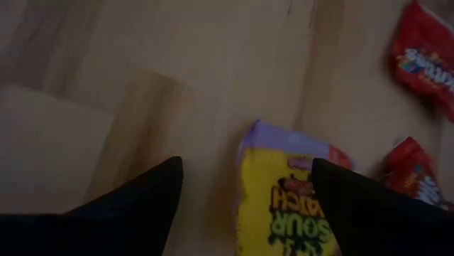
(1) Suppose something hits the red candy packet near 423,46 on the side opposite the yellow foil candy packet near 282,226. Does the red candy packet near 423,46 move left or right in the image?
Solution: left
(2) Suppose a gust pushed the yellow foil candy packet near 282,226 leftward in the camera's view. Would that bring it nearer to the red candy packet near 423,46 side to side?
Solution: no
